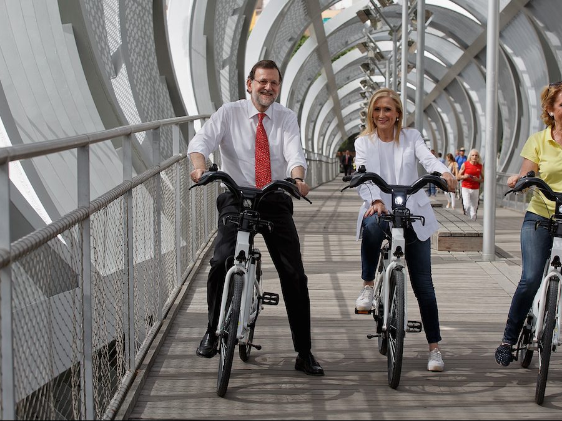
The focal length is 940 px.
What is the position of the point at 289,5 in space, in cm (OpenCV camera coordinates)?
(20, -485, 2211)

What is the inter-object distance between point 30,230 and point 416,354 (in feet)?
7.94

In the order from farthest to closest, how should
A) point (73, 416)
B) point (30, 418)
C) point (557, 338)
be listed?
point (557, 338) > point (73, 416) > point (30, 418)

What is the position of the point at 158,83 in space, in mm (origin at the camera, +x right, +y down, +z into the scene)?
(-1492, -1557, 11433)

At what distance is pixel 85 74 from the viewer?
326 inches

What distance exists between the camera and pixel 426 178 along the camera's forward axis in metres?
4.95

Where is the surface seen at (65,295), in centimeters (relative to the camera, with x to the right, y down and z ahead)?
(-85, 34, 368)

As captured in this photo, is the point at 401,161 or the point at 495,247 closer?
the point at 401,161

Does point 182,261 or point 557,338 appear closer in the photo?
point 557,338

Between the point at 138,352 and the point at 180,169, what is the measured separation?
9.14 ft

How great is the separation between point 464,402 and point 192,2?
11.1 metres

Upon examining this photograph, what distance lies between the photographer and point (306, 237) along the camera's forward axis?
505 inches

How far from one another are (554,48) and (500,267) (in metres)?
14.7

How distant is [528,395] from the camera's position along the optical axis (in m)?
4.82

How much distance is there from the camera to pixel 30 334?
320cm

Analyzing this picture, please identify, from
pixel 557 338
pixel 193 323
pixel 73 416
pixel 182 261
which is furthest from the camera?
pixel 182 261

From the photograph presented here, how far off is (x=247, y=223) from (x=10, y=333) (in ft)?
7.31

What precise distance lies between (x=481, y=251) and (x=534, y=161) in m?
6.20

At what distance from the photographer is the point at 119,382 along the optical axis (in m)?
4.67

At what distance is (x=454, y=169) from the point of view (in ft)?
83.6

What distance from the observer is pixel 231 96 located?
18617 mm

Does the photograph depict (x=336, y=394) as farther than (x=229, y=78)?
No

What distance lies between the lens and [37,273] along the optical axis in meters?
3.26
